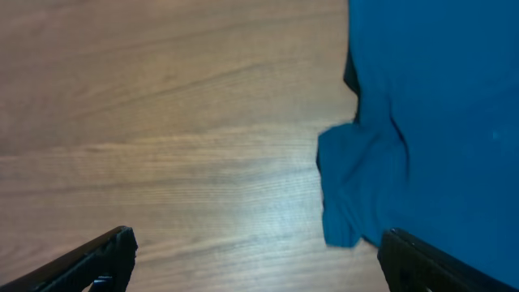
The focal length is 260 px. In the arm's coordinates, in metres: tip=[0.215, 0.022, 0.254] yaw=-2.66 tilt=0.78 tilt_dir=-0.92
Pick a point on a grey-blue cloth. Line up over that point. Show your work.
Grey-blue cloth: pixel (418, 163)
Going straight down, the gripper lands at: (290, 238)
Error right in the image ≈ 0.161 m
Error up in the image ≈ 0.087 m
Image right, in the arm's axes = (cos(yaw), sin(yaw)) = (cos(-2.66), sin(-2.66)) = (-0.886, -0.463)
Image up, in the arm's axes = (-sin(yaw), cos(yaw)) = (0.463, -0.886)
Move = error right · image right + error up · image up = 0.161 · (-0.886, -0.463) + 0.087 · (0.463, -0.886) = (-0.102, -0.152) m
Target = tip + move = (0.215, 0.022) + (-0.102, -0.152) = (0.113, -0.130) m
Length of the move = √((-0.102)² + (-0.152)²) = 0.183 m
Lined up before moving (within 0.02 m)? 0.183 ≥ 0.02, so no
